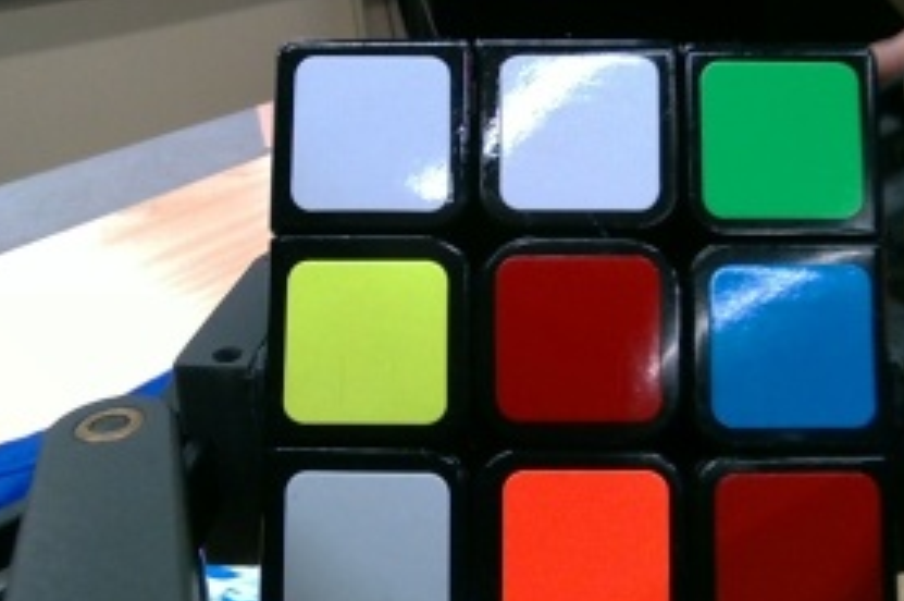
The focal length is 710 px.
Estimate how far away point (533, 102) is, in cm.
7.0
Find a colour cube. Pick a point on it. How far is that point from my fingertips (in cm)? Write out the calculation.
Where the fingertips would meet: at (530, 317), depth: about 11.2 cm
Colour cube: at (579, 383), depth: about 7.0 cm
Forward = object depth - fingertip depth = 7.0 - 11.2 = -4.2 cm
Right of the fingertips: about 0.1 cm
Down from the fingertips: about 0.4 cm
Straight-line distance = sqrt(forward^2 + right^2 + down^2) = sqrt((-4.2)^2 + 0.1^2 + 0.4^2) = 4.2 cm
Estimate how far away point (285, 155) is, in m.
0.071
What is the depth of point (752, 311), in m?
0.069
